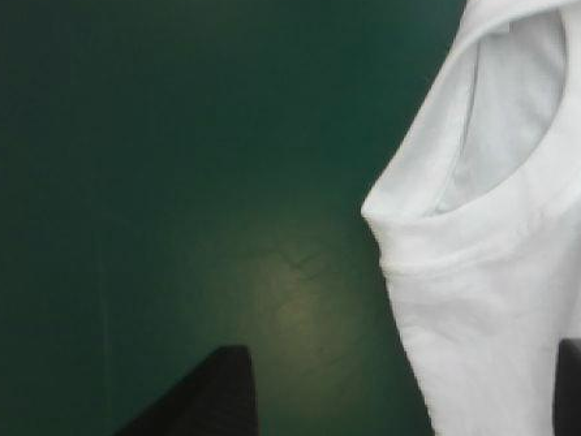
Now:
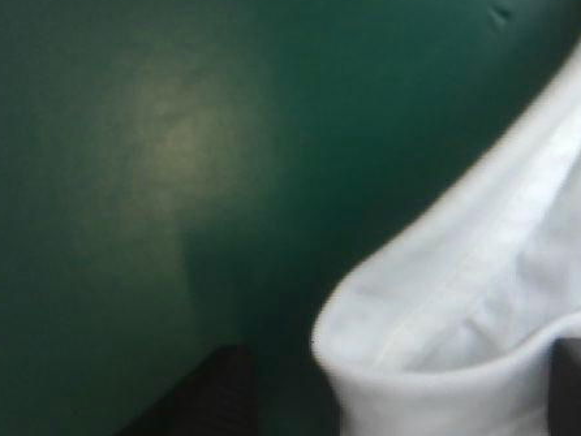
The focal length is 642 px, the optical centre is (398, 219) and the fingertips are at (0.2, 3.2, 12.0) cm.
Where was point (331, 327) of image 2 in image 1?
[369, 204]
